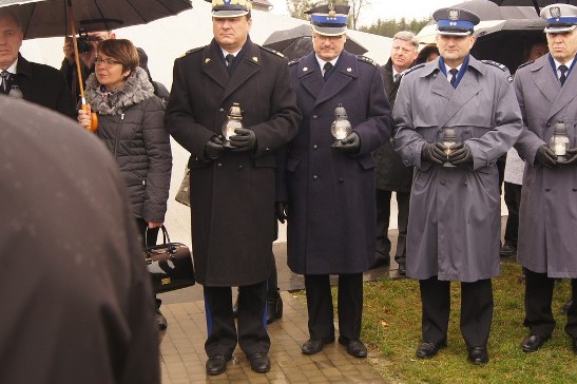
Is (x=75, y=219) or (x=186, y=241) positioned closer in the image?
(x=75, y=219)

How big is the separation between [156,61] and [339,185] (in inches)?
383

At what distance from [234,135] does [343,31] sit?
128 cm

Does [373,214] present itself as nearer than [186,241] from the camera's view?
Yes

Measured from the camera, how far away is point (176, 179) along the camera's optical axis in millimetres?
12622

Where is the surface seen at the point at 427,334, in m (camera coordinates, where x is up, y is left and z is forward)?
(-0.95, -0.93, 6.22)

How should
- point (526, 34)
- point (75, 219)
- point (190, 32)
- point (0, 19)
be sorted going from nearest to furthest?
point (75, 219), point (0, 19), point (526, 34), point (190, 32)

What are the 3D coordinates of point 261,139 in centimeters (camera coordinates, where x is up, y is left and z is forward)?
(32, 17, 575)

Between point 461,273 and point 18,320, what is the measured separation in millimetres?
5138

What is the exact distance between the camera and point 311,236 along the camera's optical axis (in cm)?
625

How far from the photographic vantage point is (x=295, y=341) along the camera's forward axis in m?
6.53

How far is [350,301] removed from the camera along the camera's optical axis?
20.7 ft

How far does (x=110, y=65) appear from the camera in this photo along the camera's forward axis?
6031mm

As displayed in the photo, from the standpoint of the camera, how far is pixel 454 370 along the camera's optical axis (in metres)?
5.87

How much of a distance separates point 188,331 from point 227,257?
3.74 feet

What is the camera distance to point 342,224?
20.5 feet

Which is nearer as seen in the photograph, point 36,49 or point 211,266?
point 211,266

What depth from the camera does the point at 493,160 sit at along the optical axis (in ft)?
19.6

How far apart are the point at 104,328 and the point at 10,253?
0.16m

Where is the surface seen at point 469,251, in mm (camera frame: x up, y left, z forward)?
(-385, -1172, 5984)

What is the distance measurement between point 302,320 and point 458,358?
1.39 meters

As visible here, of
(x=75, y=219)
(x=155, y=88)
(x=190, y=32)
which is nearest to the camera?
(x=75, y=219)

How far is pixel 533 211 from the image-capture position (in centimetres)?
620
